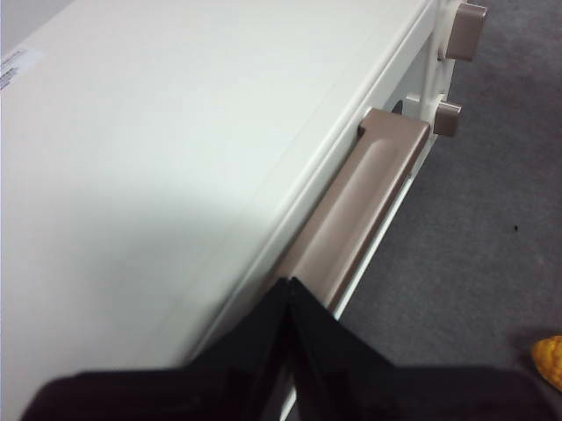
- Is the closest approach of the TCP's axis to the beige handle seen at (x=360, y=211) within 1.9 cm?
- Nope.
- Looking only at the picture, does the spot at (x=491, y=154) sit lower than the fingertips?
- Nope.
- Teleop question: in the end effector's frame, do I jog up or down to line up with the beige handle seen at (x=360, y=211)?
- Up.
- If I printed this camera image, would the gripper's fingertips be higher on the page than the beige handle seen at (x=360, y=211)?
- Nope.
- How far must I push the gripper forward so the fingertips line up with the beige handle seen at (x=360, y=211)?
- 0.025 m.
